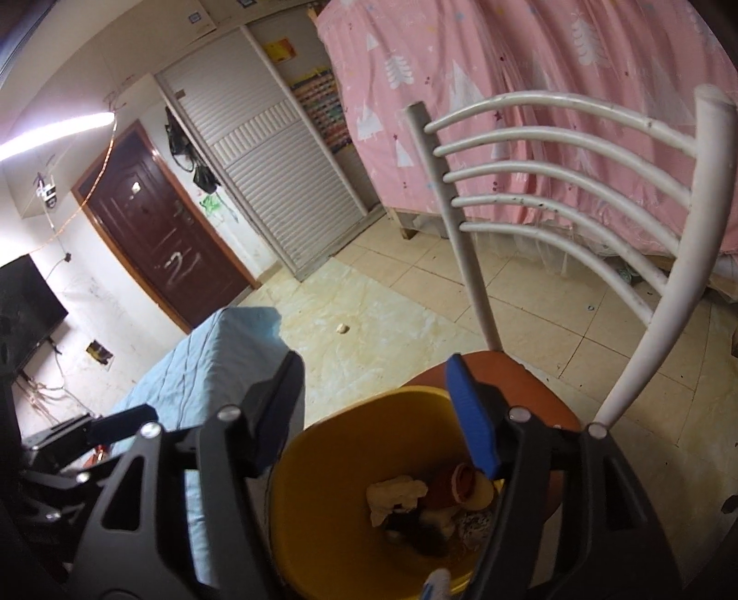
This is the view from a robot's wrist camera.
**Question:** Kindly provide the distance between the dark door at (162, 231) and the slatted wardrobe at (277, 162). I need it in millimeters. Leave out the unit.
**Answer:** 1280

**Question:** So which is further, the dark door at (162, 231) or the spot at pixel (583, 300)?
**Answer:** dark door at (162, 231)

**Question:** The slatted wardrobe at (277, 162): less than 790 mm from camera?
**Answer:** No

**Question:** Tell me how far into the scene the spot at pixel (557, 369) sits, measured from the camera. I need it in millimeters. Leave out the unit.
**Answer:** 755

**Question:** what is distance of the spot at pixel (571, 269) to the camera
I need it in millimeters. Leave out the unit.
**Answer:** 813

